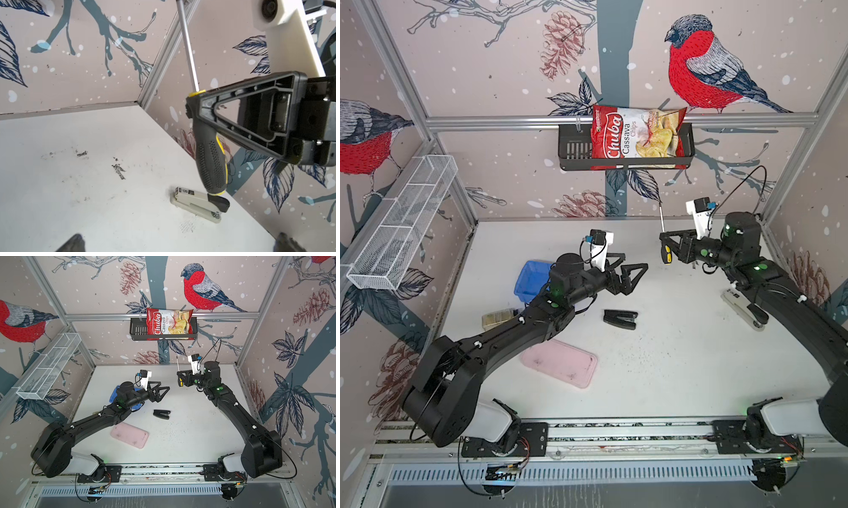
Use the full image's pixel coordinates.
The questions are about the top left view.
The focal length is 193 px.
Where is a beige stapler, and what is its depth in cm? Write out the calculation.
Position in the image: (197, 204)
Edges: (174, 191), (224, 212)
Span in pixels = √((224 − 174)² + (212 − 191)²) = 54 px
Real span ≈ 14.4 cm
Depth = focal length × real span / span in pixels = 193 × 14.4 / 54 = 51.5 cm
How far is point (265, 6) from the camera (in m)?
0.17
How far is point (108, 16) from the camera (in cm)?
51.1
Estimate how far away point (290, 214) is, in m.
0.64
